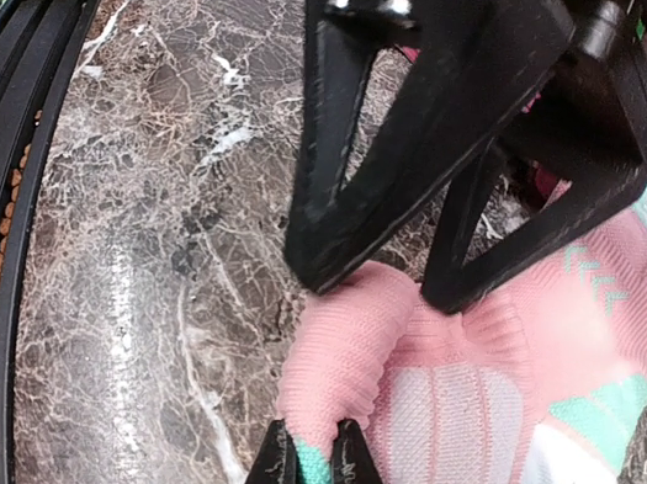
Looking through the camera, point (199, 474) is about 10.4 cm away.
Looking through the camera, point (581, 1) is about 6.4 cm away.
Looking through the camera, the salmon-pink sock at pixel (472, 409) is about 10.9 cm away.
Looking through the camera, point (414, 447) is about 10.2 cm away.
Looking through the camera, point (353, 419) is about 9.2 cm away.
